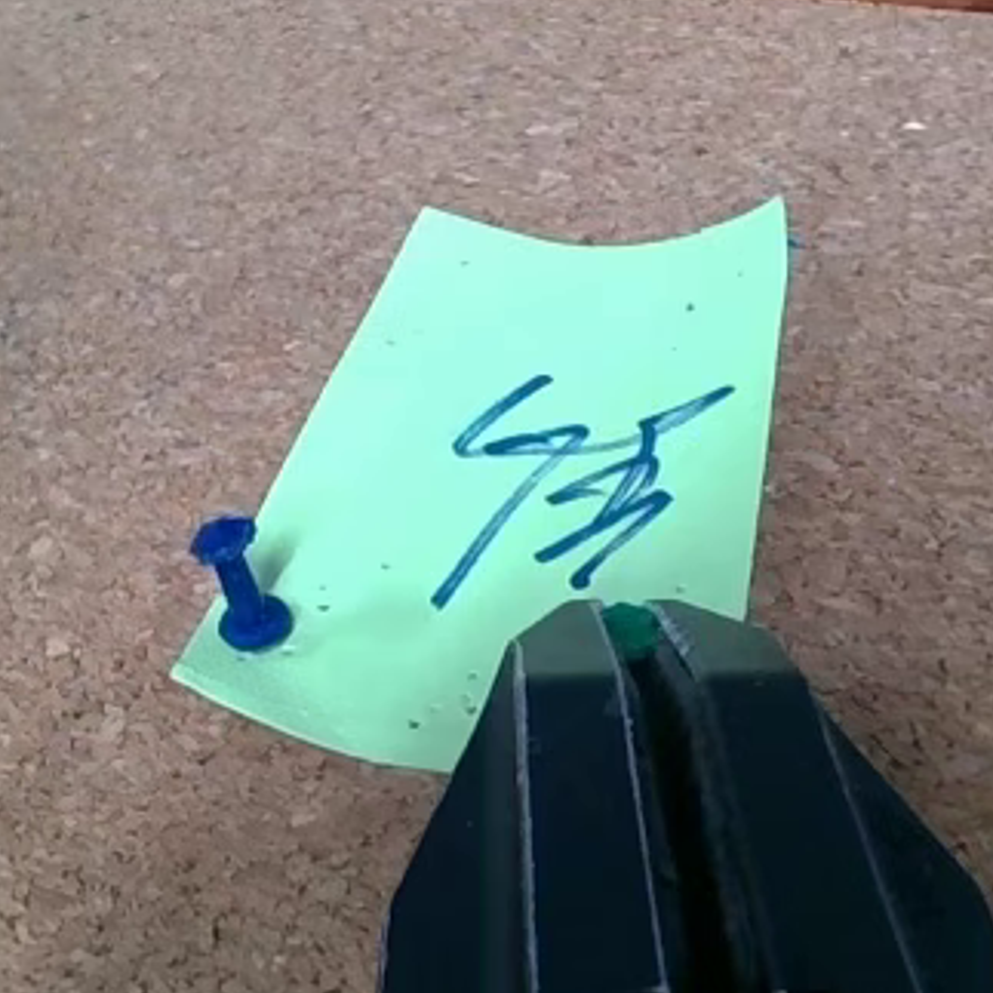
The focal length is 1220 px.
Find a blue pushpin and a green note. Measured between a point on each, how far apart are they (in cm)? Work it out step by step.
Blue pushpin: at (241, 588), depth: about 12.0 cm
Green note: at (567, 459), depth: about 13.3 cm
Difference in the image plane: about 3.6 cm
Depth difference = 13.3 - 12.0 = 1.3 cm
Straight-line distance = sqrt(difference in the image plane^2 + depth difference^2) = sqrt(3.6^2 + 1.3^2) = 3.8 cm
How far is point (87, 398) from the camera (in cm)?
15.3
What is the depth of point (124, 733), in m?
0.118
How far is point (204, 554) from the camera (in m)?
0.116
